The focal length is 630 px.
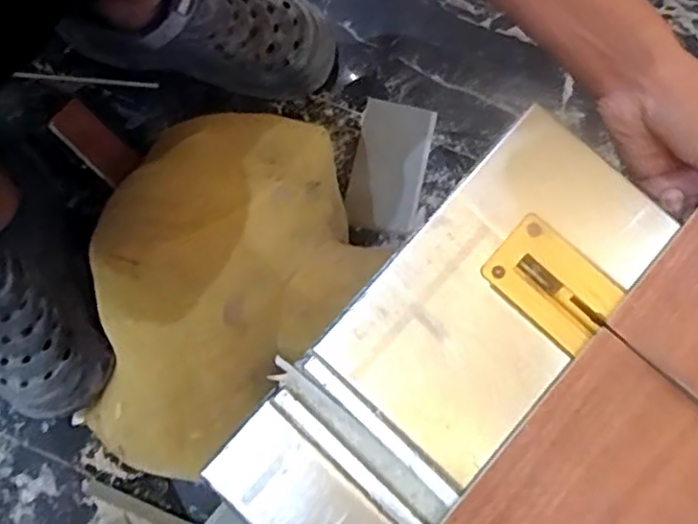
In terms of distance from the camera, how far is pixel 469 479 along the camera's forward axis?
37.5 cm

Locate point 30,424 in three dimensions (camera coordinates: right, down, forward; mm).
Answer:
(-309, 152, 672)

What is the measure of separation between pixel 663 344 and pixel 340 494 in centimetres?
20.5

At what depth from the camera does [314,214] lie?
540mm

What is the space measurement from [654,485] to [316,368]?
0.199 m

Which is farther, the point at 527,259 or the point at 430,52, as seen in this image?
the point at 430,52

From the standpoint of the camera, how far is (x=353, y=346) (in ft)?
1.256

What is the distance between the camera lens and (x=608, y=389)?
0.368 meters

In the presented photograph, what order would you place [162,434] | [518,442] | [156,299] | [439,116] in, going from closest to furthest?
1. [518,442]
2. [156,299]
3. [162,434]
4. [439,116]

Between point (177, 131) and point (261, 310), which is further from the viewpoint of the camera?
point (177, 131)

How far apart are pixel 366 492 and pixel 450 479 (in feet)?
0.158

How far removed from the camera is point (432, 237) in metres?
0.385

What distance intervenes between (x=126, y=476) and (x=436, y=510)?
1.280 ft

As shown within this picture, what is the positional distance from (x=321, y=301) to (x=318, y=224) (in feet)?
0.232

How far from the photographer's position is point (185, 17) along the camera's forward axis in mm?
588

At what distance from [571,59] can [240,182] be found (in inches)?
10.68

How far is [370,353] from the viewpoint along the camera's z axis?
382 mm

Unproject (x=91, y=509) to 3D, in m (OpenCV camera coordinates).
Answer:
(-0.241, 0.227, 0.660)

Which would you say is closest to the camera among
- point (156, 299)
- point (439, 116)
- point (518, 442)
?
point (518, 442)

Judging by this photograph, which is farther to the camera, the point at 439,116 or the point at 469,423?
the point at 439,116

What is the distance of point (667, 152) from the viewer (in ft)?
1.268

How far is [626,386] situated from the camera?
14.44 inches

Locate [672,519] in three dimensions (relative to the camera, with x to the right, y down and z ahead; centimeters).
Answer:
(17.8, 13.8, 35.9)
